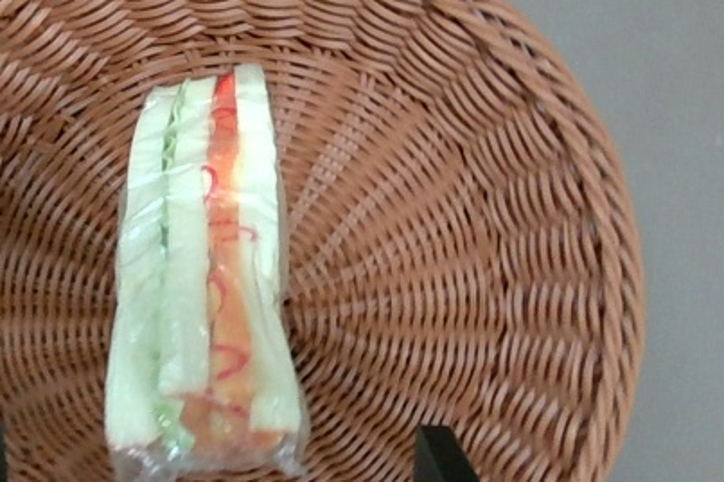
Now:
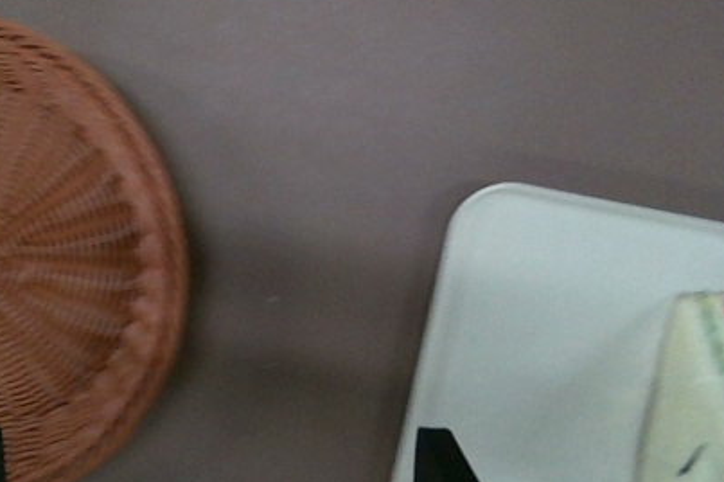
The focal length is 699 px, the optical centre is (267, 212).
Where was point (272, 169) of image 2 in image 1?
[688, 351]
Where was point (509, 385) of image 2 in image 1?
out of view
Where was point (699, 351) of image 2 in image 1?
out of view
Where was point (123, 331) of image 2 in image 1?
out of view
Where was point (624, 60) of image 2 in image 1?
out of view
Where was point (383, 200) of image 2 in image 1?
out of view
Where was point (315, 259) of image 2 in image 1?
out of view
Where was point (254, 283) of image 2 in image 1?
out of view
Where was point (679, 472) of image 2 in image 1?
out of view
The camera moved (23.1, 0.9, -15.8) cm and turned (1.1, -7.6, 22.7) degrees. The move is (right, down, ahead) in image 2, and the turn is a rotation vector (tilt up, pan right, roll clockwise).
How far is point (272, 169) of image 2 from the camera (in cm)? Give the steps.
Match in image 1: (688, 351)
Lens distortion: small
With the camera's turn undone = (688, 351) rotated by (-1.1, 7.6, -22.7) degrees = (852, 169)
Disparity in x = 852 - 272 = 580 px
Pixels from centre = 852 - 267 = 585 px
Depth = (focal length * move right - pixels from centre * move ahead) / disparity = (699 * 23.1 - 585 * (-15.8)) / 580 = (16146.9 - (-9243)) / 580 = 25389.9 / 580 = 43.8 cm
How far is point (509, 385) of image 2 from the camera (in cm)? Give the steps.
Match in image 1: out of view, so can't triangulate
Depth ≈ 43.4 cm
